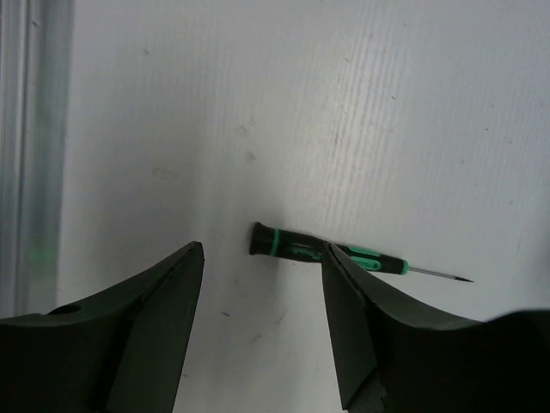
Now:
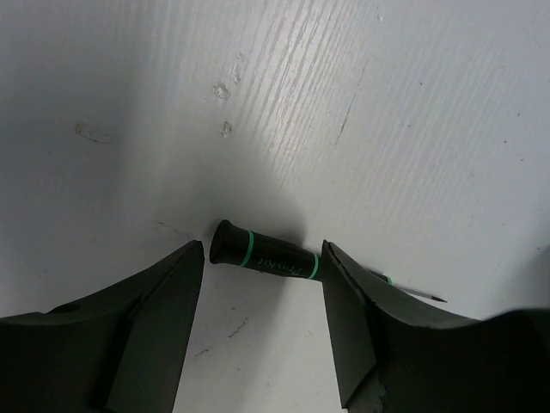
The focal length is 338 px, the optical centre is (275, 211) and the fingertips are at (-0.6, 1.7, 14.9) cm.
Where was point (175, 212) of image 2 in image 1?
[221, 220]
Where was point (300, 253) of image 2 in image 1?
[321, 244]
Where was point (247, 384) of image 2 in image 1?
[298, 368]
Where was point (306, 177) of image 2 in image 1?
[315, 183]
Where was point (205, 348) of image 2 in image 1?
[257, 334]
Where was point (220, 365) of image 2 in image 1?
[271, 350]
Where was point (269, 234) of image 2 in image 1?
[294, 232]
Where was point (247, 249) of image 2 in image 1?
[272, 243]
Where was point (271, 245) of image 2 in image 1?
[295, 238]
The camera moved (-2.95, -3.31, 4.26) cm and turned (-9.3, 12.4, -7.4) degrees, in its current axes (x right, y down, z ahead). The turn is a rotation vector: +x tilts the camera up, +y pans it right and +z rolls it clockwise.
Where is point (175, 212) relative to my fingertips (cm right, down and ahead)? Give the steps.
In image 1: (221, 220)
Lens distortion: small
Corrected for the turn = (221, 220) rotated by (9.3, -12.4, 7.4) degrees = (144, 151)
Disparity in y = 151 - 212 = -61 px
Pixels from centre = 151 - 211 = -60 px
Depth = (focal length × move down - pixels from centre × move ahead) / disparity = (338 × (-3.31) - (-60) × 4.26) / (-61) = (-1118.78 - (-255.6)) / (-61) = -863.18 / (-61) = 14.2 cm
Right of the camera = (x - centre x) × depth / focal length = (175 - 275) × 14.2 / 338 = -4.2 cm
Down from the camera = (y - centre y) × depth / focal length = (212 - 211) × 14.2 / 338 = 0.0 cm
From the fingertips = (right, down, depth) - fingertips = (-4.2, 0.0, 14.2) - (-0.6, 1.7, 14.9) = (-3.6, -1.7, -0.7) cm
Would closing now pinch that exact spot? maybe
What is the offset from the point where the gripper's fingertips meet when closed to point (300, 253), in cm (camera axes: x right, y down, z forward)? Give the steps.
In image 1: (321, 244)
Lens distortion: small
Corrected for the turn = (321, 244) rotated by (9.3, -12.4, 7.4) degrees = (246, 190)
Disparity in y = 190 - 253 = -63 px
Pixels from centre = 190 - 211 = -21 px
Depth = (focal length × move down - pixels from centre × move ahead) / disparity = (338 × (-3.31) - (-21) × 4.26) / (-63) = (-1118.78 - (-89.46)) / (-63) = -1029.32 / (-63) = 16.3 cm
Right of the camera = (x - centre x) × depth / focal length = (300 - 275) × 16.3 / 338 = 1.2 cm
Down from the camera = (y - centre y) × depth / focal length = (253 - 211) × 16.3 / 338 = 2.0 cm
From the fingertips = (right, down, depth) - fingertips = (1.2, 2.0, 16.3) - (-0.6, 1.7, 14.9) = (1.8, 0.3, 1.4) cm
Would closing now pinch that exact spot? maybe
